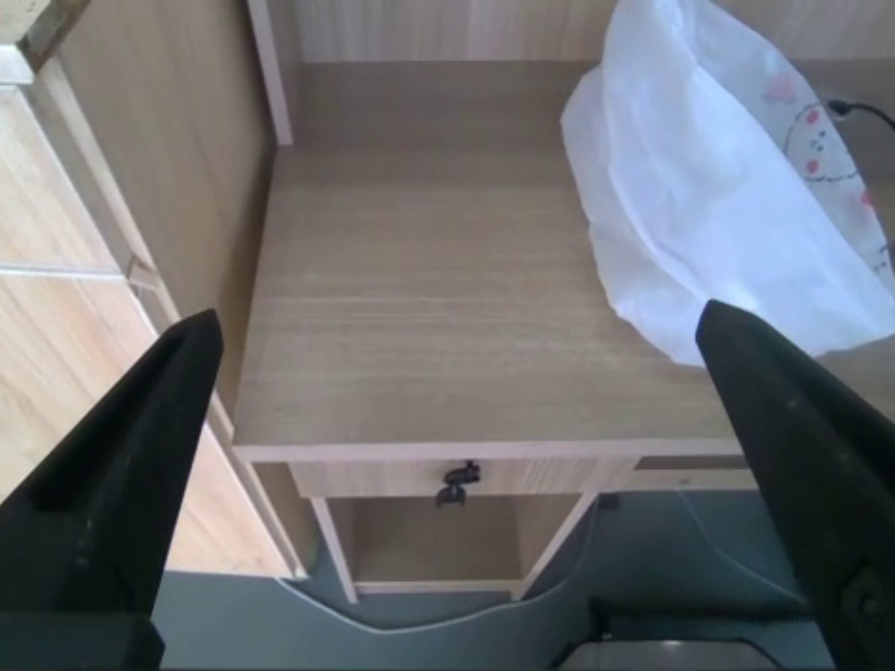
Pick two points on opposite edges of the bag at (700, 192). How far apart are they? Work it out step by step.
Actual span: about 22.0 cm
Endpoints: (594, 240), (837, 131)
Apparent span = sqrt((837 - 594)^2 + (240 - 131)^2) = 266 px
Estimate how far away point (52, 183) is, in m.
0.314
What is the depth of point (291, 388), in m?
0.455
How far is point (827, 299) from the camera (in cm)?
41.0
